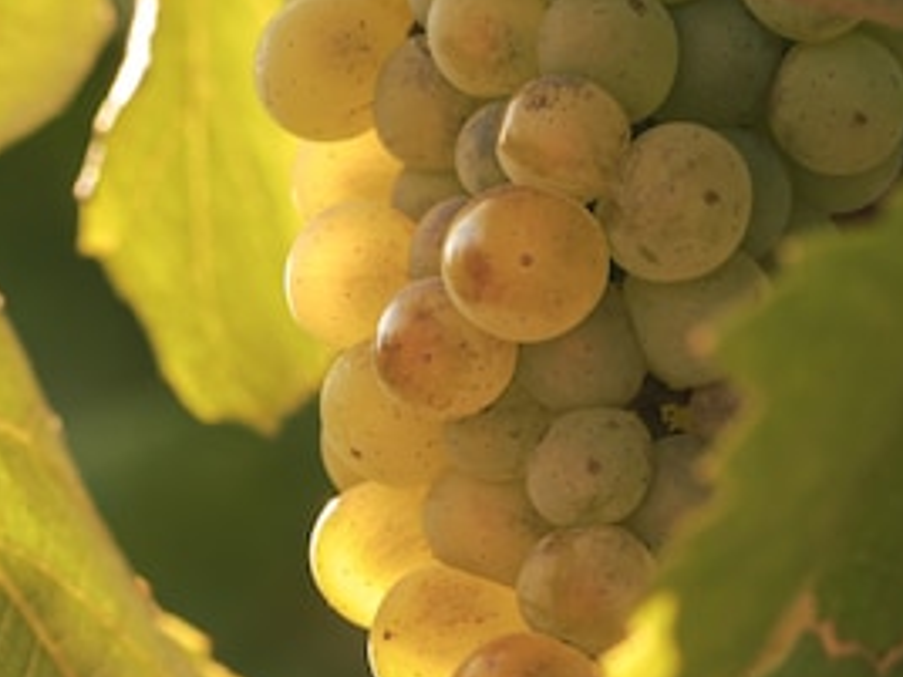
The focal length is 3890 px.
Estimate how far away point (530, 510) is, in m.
0.331
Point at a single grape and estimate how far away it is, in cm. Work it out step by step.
Pixel: (523, 264)
Opposite edges: (443, 257), (604, 271)
Span in the image = sqrt((604 - 443)^2 + (271 - 257)^2) = 162 px
Real span ≈ 1.3 cm
Depth = focal length * real span / span in the image = 3890 * 1.3 / 162 = 31.2 cm
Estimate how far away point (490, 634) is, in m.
0.335
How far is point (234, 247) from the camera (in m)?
0.513
